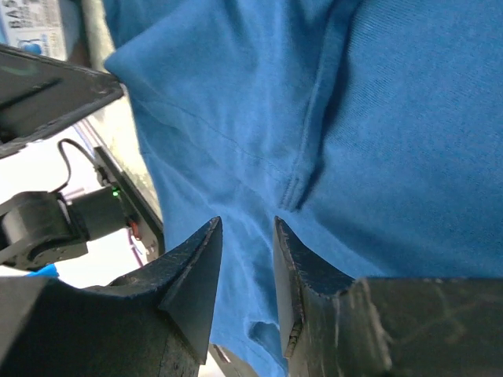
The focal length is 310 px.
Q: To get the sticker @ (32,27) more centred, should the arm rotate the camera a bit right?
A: no
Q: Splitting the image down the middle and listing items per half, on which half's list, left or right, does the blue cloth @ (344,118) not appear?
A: left
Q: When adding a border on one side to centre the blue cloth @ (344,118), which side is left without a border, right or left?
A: left
